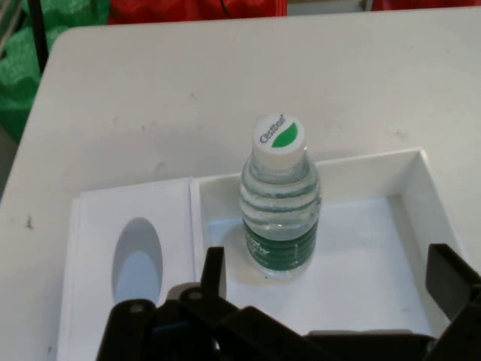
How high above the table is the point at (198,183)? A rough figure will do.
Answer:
8 cm
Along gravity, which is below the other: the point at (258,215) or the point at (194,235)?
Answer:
The point at (194,235)
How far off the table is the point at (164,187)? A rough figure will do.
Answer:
8 cm
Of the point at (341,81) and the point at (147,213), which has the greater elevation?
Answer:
The point at (147,213)
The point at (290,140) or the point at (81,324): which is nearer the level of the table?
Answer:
The point at (81,324)
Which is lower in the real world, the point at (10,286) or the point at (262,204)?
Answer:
The point at (10,286)
